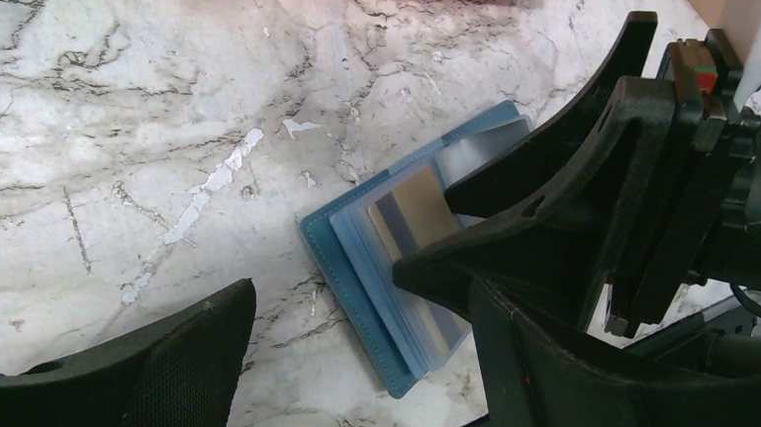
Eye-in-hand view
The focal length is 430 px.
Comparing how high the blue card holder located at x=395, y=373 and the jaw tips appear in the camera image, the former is lower.
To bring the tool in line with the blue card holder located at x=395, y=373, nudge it right.
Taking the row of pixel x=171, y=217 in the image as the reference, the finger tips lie below it.
